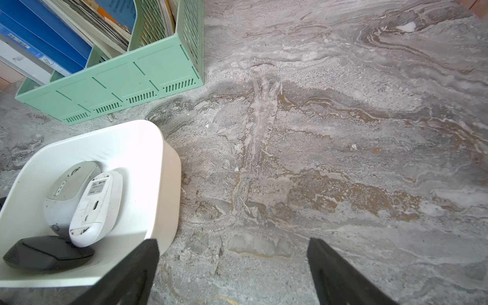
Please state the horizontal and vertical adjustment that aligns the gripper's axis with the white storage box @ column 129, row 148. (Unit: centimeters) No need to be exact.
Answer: left: 17 centimeters, then down: 3 centimeters
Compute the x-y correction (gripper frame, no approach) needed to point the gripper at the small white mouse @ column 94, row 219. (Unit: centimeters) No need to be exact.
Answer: left: 18 centimeters, then down: 9 centimeters
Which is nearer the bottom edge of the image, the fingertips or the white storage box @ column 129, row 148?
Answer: the fingertips
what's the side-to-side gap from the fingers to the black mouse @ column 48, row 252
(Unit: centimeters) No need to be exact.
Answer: left: 22 centimeters
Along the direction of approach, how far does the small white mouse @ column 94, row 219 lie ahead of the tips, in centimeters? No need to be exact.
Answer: 10 centimeters
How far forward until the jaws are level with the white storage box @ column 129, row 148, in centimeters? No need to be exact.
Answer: 18 centimeters
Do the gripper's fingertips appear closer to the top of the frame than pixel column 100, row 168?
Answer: no
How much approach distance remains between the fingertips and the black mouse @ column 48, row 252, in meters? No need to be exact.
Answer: 0.06 meters
